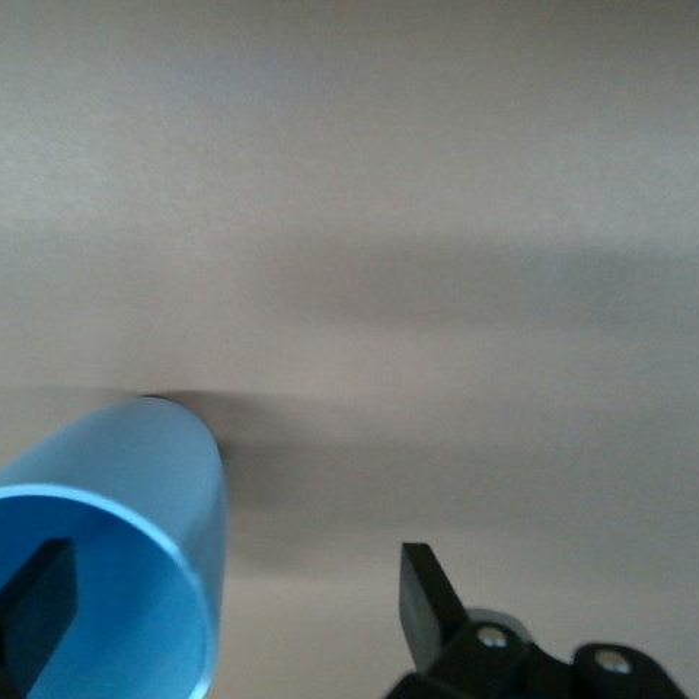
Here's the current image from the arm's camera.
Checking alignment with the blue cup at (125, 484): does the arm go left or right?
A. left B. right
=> A
